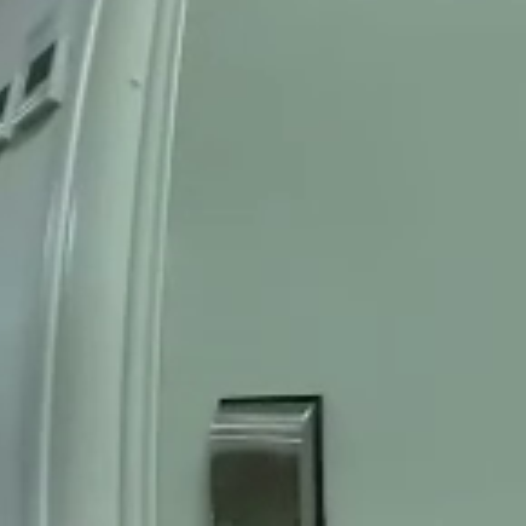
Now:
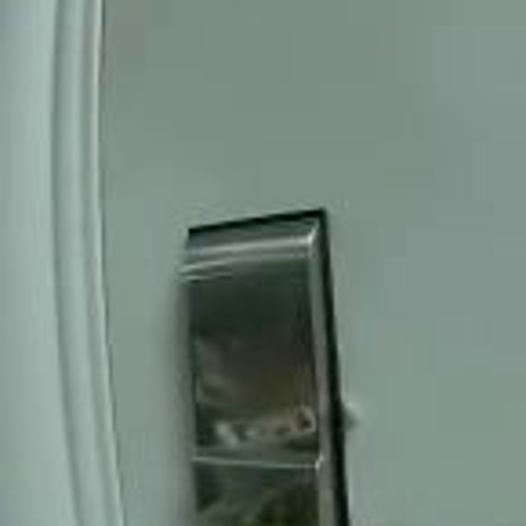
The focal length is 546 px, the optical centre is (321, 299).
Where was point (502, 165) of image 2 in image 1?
[465, 366]
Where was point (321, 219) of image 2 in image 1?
[317, 403]
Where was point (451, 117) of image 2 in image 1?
[424, 321]
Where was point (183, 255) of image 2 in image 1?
[213, 421]
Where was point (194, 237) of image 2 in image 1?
[222, 406]
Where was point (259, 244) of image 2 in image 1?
[268, 419]
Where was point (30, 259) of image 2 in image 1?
[102, 409]
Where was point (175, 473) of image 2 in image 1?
out of view
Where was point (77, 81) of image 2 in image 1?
[146, 263]
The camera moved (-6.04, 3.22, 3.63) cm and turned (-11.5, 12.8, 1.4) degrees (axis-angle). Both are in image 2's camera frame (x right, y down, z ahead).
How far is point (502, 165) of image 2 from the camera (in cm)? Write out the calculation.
Match in image 1: (465, 366)
Lens distortion: too large to triangulate
Depth ≈ 20.2 cm
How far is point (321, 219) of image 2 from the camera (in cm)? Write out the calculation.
Match in image 1: (317, 403)
Lens distortion: small
Without the rotation = (317, 403) rotated by (11.5, -12.8, -1.4) degrees = (195, 295)
Disparity in x = 195 - 321 = -126 px
Pixels from centre = 195 - 321 = -126 px
Depth = (focal length × move right - pixels from centre × move ahead) / disparity = (546 × (-6.04) - (-126) × 3.63) / (-126) = (-3297.84 - (-457.38)) / (-126) = -2840.46 / (-126) = 22.5 cm
